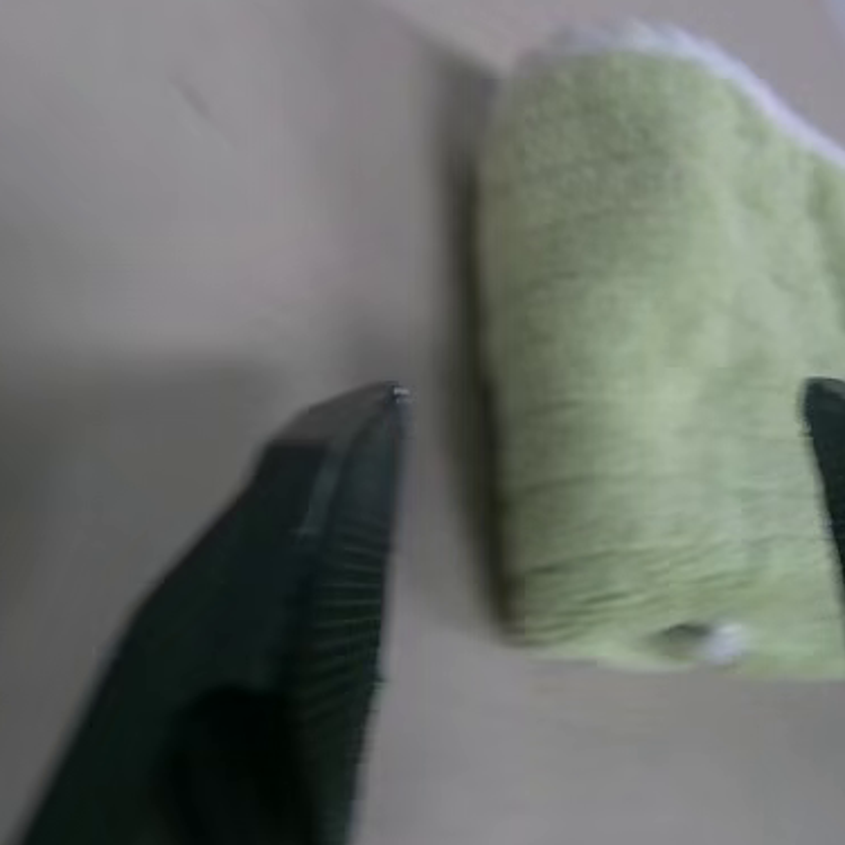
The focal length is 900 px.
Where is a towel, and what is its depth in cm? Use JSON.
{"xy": [688, 253], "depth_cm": 16.1}
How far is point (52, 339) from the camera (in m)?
0.10
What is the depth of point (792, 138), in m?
0.21
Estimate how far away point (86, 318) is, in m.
0.10
